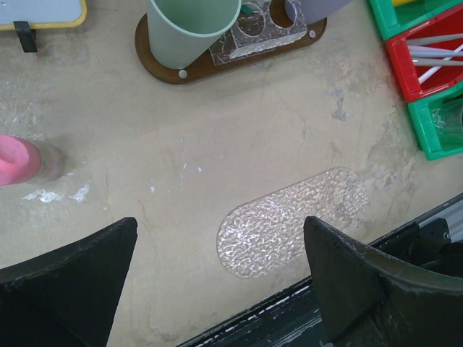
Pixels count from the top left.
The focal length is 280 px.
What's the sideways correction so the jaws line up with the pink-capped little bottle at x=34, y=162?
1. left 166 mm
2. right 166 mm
1. left 166 mm
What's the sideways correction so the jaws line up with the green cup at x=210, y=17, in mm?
left 18 mm
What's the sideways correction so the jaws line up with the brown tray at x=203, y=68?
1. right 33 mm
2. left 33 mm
2. left 33 mm
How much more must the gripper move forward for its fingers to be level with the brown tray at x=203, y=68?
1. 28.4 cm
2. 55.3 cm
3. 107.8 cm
1. 28.4 cm
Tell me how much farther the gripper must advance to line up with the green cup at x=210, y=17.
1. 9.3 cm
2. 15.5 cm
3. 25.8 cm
3. 25.8 cm
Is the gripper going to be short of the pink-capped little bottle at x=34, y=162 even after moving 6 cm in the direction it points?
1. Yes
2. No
1. Yes
